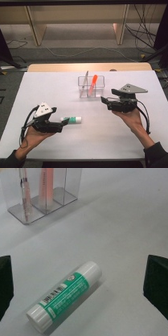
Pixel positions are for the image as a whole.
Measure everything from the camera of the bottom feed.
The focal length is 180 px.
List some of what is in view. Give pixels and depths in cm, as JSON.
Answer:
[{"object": "glue stick", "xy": [65, 295], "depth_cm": 18.0}]

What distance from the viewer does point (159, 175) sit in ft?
1.519

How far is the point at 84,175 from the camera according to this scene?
0.417 metres

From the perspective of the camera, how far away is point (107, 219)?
31.5 centimetres

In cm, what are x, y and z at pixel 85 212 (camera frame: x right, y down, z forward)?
(0.2, -7.2, 32.0)

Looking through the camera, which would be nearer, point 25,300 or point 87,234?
point 25,300

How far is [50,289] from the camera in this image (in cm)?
20.7

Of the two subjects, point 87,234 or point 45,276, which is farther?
point 87,234

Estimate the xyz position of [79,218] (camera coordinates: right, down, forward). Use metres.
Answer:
(-0.008, -0.059, 0.307)

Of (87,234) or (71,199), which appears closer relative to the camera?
(87,234)

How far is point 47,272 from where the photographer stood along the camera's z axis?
0.732ft

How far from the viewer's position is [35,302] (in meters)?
0.193

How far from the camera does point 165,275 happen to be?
0.085 meters

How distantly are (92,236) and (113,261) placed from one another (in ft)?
0.180

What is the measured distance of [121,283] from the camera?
0.752 ft

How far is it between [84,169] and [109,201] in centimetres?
14.2

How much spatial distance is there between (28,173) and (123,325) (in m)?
0.215

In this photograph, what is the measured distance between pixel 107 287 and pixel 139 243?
0.339 feet
